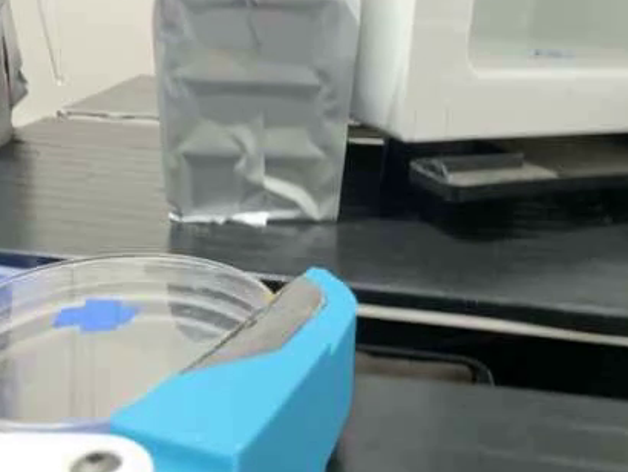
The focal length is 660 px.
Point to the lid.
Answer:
(32, 368)

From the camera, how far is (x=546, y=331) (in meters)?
0.263

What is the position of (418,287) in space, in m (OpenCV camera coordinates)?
(0.043, 0.021, 0.276)

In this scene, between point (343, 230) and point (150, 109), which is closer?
point (343, 230)

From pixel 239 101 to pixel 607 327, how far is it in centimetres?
18.8

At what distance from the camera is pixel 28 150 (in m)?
0.449

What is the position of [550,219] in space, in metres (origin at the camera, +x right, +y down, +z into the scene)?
(0.125, -0.009, 0.355)

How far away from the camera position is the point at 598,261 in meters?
0.305

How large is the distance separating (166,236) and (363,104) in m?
0.129

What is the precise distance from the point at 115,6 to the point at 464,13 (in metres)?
1.043

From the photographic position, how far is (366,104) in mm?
360

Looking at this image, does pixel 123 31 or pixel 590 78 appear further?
pixel 123 31

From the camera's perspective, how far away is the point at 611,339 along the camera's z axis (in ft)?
0.853

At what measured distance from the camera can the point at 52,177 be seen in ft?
1.308

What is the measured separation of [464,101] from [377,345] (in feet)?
0.461

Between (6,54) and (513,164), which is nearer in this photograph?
(513,164)

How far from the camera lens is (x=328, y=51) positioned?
311 mm

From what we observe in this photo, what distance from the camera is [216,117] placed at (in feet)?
1.054
